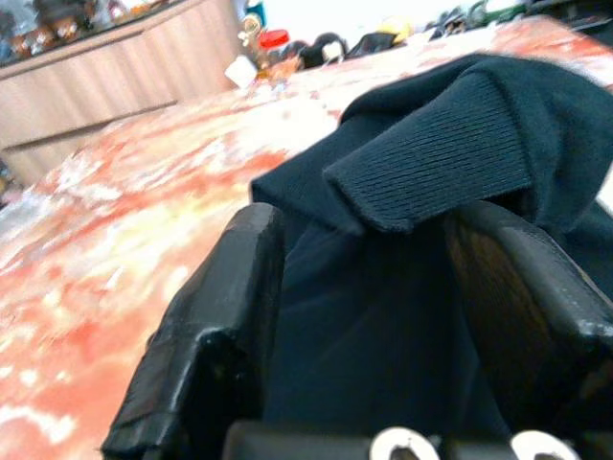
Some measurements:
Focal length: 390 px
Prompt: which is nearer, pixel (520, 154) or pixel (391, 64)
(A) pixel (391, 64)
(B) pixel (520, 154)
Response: (B)

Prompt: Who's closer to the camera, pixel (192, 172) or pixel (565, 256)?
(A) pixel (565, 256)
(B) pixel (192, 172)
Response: (A)

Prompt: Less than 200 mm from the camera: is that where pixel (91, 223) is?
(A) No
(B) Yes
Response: (A)

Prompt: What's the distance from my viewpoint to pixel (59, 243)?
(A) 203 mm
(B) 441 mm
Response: (B)

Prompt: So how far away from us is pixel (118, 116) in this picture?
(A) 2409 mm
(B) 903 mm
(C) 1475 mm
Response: (B)

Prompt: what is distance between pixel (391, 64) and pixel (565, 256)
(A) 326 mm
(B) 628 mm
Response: (B)

